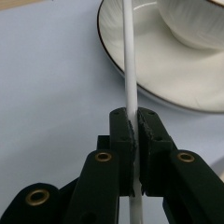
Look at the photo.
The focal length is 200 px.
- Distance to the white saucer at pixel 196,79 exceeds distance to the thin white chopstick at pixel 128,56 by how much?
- 78 mm
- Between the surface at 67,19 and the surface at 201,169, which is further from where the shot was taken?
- the surface at 67,19
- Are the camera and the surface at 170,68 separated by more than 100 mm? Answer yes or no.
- yes
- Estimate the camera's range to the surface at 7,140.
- 162 mm
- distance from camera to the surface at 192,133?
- 179 mm
